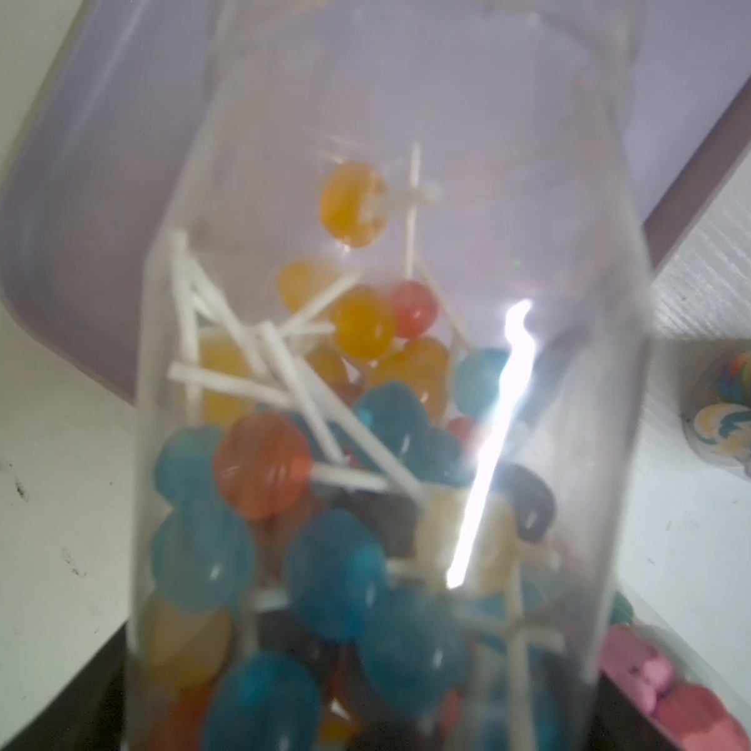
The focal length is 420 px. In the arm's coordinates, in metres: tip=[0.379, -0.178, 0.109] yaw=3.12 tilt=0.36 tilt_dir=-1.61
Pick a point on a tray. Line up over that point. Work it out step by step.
Tray: at (69, 196)
Going straight down, the gripper lands at: (342, 469)
Offset right in the picture ~ -0.108 m
Offset up in the picture ~ 0.110 m
Picture right, in the arm's axes = (cos(yaw), sin(yaw)) = (cos(3.12), sin(3.12)) = (-1.000, 0.022)
Picture up, in the arm's axes = (-sin(yaw), cos(yaw)) = (-0.022, -1.000)
Move = offset right * picture right + offset up * picture up = -0.108 * (-1.000, 0.022) + 0.110 * (-0.022, -1.000) = (0.106, -0.112) m
Target = tip + move = (0.379, -0.178) + (0.106, -0.112) = (0.485, -0.290) m
Length of the move = sqrt(0.106**2 + (-0.112)**2) = 0.154 m
Already lined up (within 0.02 m)? 0.154 >= 0.02, so no
